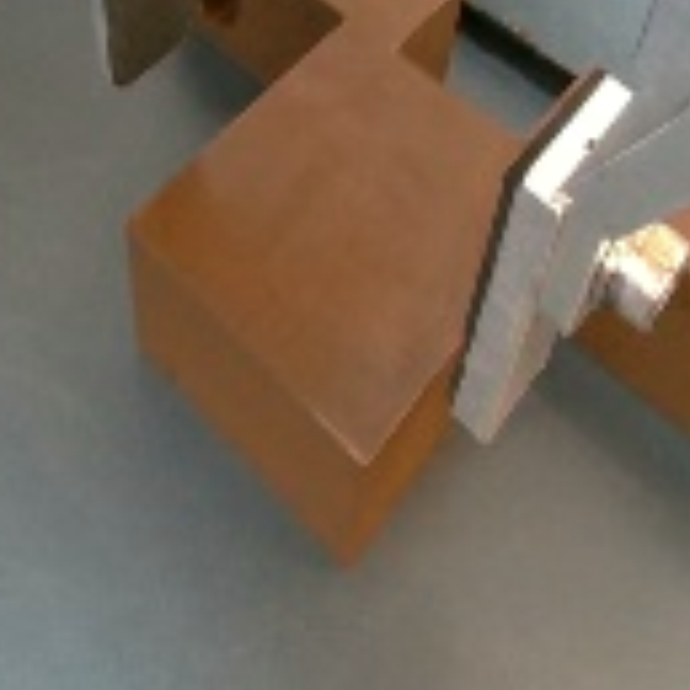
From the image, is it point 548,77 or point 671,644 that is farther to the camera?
point 548,77

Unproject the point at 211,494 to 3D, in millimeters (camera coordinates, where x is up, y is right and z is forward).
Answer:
(-23, -27, 168)

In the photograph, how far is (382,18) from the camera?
199 mm

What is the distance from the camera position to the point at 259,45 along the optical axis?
22.3cm

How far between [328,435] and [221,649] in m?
0.038

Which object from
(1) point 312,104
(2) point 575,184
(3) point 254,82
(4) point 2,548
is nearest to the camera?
(2) point 575,184

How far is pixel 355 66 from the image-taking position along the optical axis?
0.620 feet

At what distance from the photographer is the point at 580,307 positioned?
12.1 centimetres

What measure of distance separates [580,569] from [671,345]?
41mm

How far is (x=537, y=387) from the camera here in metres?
0.191

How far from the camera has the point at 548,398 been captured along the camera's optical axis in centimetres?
19.0

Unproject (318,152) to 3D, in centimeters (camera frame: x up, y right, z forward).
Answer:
(3.0, -0.6, 17.4)

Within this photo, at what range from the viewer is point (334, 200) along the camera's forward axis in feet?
0.552

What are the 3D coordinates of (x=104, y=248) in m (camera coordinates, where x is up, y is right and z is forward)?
(0.017, -0.057, 0.195)

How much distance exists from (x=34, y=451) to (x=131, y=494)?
2.2 centimetres

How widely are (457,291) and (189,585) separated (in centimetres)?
6.6

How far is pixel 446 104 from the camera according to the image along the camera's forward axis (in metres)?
0.186

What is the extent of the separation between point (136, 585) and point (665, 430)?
11.6cm

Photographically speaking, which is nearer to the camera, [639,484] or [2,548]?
[2,548]

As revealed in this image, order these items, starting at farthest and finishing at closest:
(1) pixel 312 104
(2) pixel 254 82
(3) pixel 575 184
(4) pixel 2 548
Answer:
(2) pixel 254 82, (1) pixel 312 104, (4) pixel 2 548, (3) pixel 575 184

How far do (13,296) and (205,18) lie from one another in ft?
0.280

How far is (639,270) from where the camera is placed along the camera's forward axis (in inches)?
4.67

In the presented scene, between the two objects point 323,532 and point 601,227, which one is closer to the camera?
point 601,227
